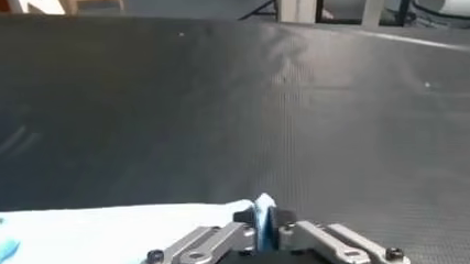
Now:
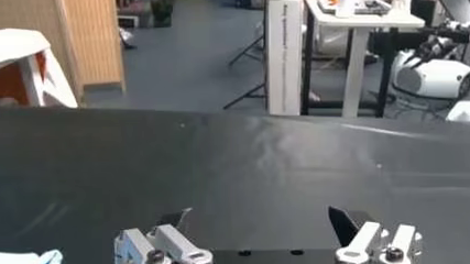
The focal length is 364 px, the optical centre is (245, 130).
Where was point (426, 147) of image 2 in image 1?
out of view
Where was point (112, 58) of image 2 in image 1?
out of view
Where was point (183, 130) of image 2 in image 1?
[182, 40]
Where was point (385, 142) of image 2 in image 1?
[432, 56]
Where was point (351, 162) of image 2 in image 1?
[391, 79]
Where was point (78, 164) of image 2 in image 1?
[54, 80]
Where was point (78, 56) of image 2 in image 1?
out of view
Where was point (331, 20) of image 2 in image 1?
out of view
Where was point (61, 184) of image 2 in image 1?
[32, 104]
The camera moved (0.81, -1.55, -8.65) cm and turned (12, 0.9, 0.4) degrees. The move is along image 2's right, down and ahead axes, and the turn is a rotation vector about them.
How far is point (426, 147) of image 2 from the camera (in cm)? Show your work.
Match in image 1: out of view, so can't triangulate
Depth by eye ~ 48.8 cm
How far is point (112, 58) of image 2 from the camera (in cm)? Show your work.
Match in image 1: out of view, so can't triangulate
Depth by eye ~ 260.1 cm
